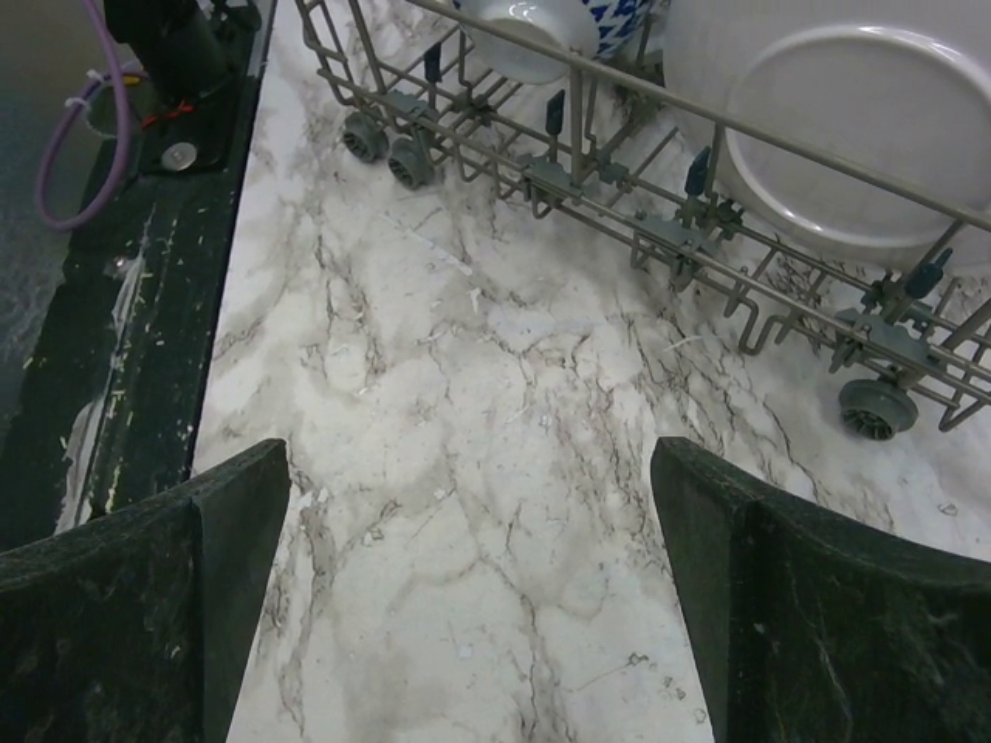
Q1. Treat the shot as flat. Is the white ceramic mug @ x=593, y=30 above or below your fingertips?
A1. above

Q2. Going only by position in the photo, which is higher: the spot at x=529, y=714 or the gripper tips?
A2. the gripper tips

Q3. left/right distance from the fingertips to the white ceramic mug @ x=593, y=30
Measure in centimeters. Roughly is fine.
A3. 5 right

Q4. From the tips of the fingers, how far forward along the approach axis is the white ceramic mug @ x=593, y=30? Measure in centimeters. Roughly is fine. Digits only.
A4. 21

